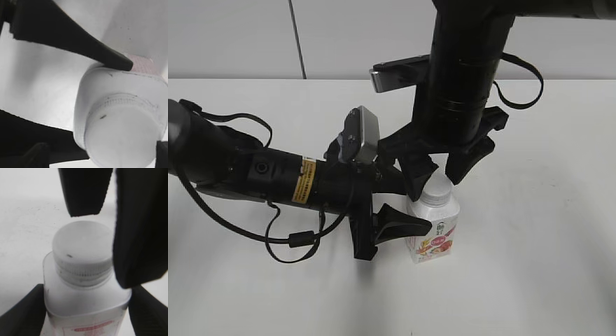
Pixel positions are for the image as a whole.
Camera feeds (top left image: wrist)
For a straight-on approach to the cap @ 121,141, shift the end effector 0.009 meters to the right and 0.010 meters up.
